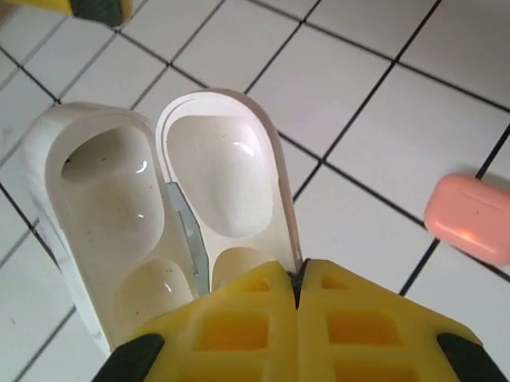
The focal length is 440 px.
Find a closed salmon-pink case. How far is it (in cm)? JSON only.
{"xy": [480, 218], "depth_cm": 26.0}
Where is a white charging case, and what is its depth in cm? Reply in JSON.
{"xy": [133, 189], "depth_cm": 8.5}
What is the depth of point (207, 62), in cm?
42.2
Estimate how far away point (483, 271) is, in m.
0.265
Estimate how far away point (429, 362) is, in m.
0.055
